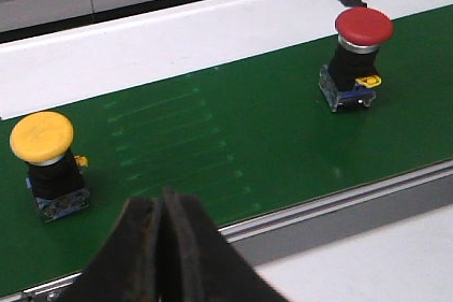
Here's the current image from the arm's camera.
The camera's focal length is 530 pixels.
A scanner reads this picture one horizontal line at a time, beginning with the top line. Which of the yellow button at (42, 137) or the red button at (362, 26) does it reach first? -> the red button
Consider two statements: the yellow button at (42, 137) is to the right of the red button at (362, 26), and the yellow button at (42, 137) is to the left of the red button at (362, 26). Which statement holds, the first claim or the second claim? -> the second claim
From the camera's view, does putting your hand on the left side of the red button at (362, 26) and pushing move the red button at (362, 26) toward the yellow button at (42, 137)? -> no
